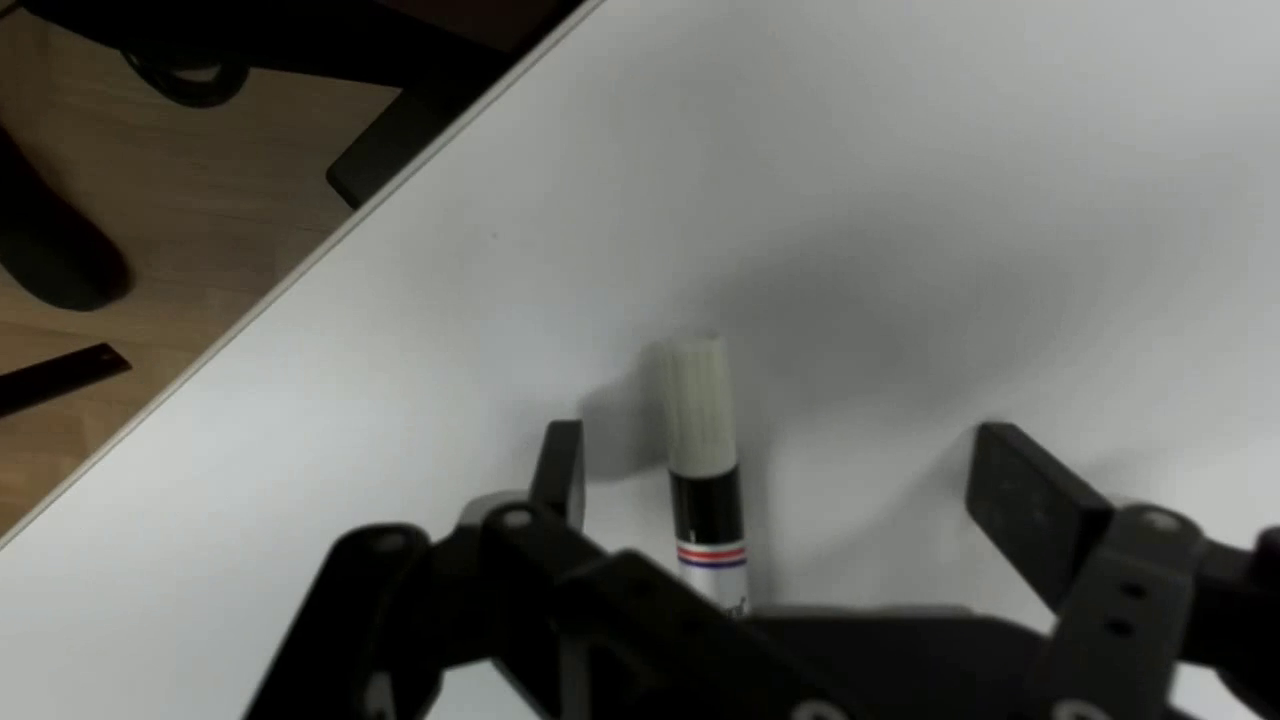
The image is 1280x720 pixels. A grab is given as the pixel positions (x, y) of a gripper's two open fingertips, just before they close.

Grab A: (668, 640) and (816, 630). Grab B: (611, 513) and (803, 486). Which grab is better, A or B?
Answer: B

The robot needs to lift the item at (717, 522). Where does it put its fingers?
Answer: [[621, 476], [789, 465]]

